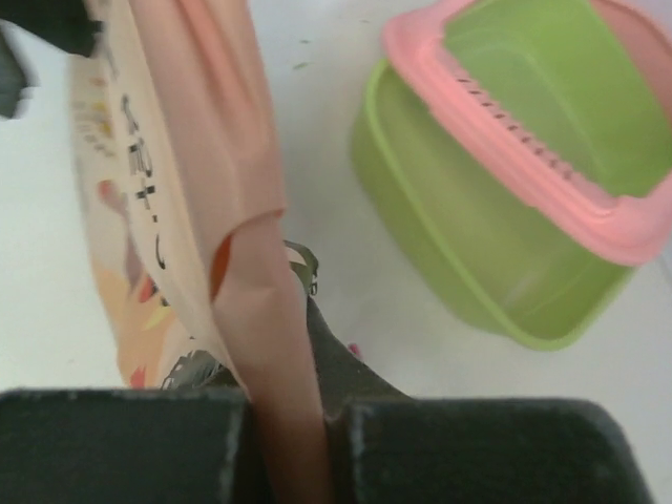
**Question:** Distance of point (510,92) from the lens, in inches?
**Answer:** Estimated at 20.4 in.

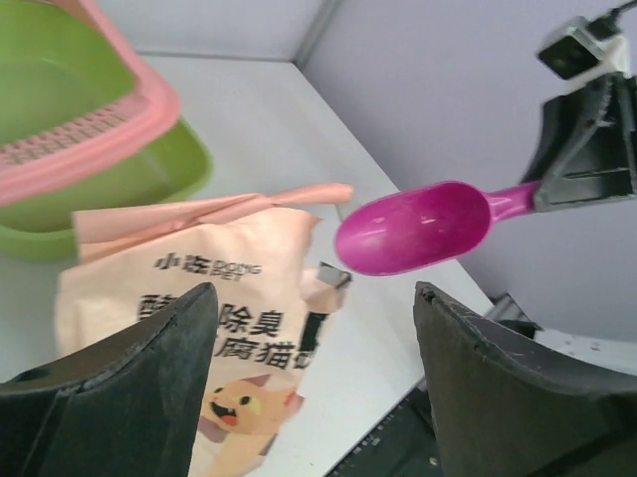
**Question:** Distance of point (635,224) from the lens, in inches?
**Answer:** Estimated at 27.6 in.

